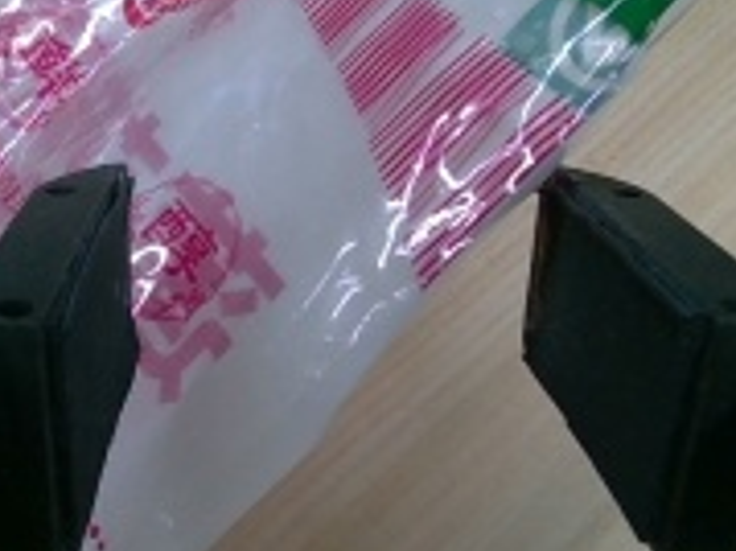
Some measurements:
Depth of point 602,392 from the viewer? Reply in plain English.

3.5 inches, roughly.

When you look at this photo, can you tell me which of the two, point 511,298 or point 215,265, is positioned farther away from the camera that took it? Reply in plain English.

Point 511,298, I'd say.

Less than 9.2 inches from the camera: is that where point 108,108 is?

Yes

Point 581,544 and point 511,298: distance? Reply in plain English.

1.8 inches

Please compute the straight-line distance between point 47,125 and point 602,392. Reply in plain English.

The distance is about 3.6 inches.

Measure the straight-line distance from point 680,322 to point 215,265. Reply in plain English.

Just about 2.5 inches.

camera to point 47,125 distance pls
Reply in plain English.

The camera is 5.3 inches from point 47,125.

